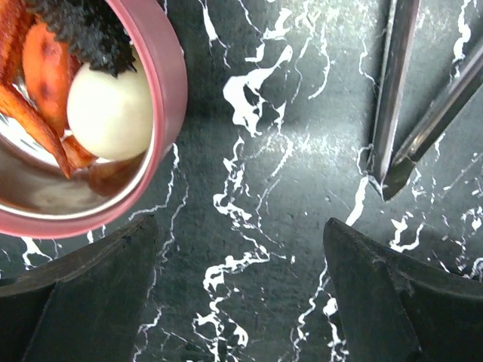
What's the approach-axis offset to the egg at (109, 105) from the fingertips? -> Approximately 2 inches.
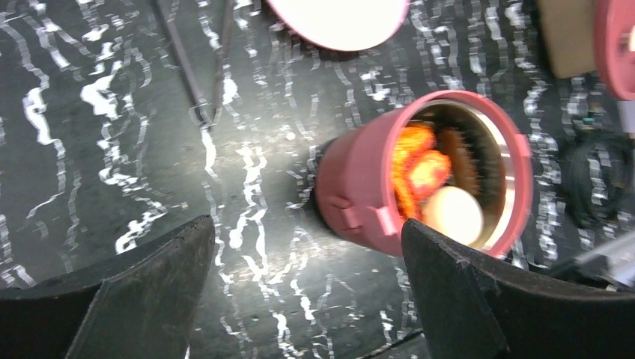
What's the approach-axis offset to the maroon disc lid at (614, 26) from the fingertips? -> Approximately 7 inches.
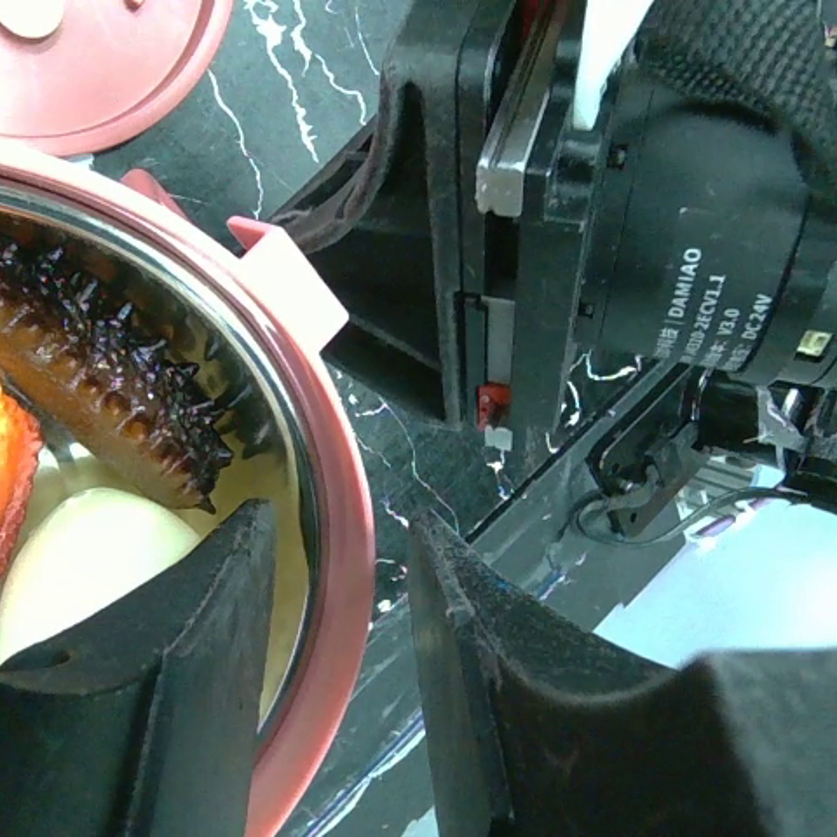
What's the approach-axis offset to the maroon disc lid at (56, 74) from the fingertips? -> Approximately 6 inches.
